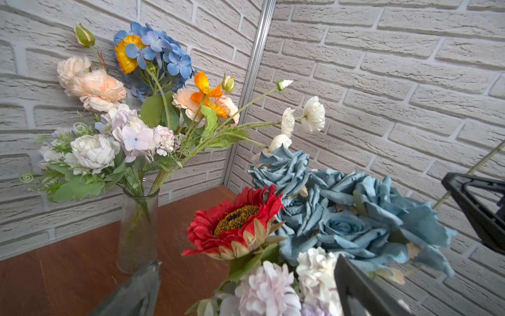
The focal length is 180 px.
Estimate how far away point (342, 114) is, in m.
0.552
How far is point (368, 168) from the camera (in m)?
0.533
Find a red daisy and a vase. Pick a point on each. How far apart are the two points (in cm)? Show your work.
Red daisy: at (228, 231), depth ≈ 14.6 cm
Vase: at (137, 247), depth ≈ 40.4 cm
Offset in the image plane ≈ 26.6 cm
Depth offset = 40.4 − 14.6 = 25.8 cm
Distance = √(offset in the image plane² + depth offset²) = √(26.6² + 25.8²) = 37.1 cm
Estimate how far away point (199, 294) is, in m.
0.420
